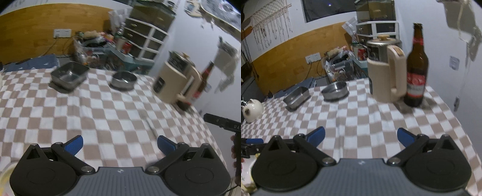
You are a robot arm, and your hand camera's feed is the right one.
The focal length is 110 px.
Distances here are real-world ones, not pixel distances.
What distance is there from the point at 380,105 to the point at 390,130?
0.356 ft

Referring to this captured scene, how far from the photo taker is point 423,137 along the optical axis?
0.255 feet

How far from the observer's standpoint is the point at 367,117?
0.363 metres

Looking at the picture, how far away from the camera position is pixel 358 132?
322 mm

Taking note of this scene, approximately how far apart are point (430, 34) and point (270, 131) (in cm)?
89.3

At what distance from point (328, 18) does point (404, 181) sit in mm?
1305

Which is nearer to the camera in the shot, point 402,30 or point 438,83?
point 438,83

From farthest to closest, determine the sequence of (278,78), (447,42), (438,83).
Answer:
1. (278,78)
2. (438,83)
3. (447,42)

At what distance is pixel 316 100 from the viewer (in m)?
0.488

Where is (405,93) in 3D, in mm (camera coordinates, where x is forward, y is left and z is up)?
(312, -129, 28)

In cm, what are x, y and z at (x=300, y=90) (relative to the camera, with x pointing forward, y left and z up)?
(54.0, 32.7, 6.5)

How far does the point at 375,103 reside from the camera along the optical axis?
406mm

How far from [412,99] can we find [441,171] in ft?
1.093

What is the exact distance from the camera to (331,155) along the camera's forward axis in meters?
0.274

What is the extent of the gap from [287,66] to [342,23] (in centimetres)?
77.1

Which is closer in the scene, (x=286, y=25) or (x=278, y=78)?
(x=286, y=25)

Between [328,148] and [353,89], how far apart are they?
0.290 meters

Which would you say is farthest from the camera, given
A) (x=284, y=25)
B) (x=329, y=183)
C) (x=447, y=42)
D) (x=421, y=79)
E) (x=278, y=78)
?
(x=278, y=78)

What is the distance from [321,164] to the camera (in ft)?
0.169

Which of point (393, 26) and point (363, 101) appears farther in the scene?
point (393, 26)

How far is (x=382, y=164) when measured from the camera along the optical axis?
5.3 cm

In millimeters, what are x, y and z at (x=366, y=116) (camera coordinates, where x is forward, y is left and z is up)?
(365, -18, -45)

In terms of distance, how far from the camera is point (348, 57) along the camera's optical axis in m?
0.931
